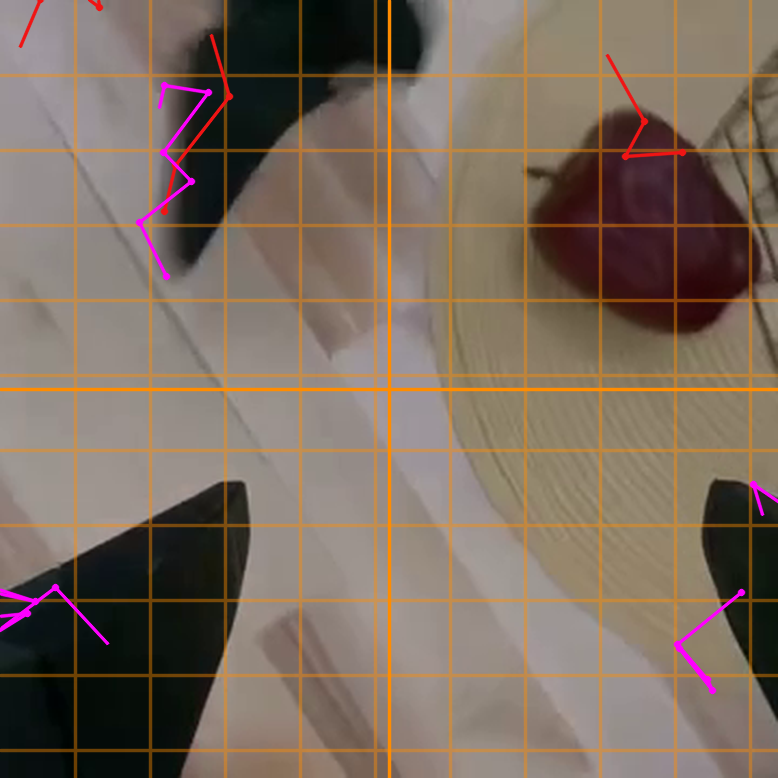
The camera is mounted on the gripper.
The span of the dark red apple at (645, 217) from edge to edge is 6.4 cm.
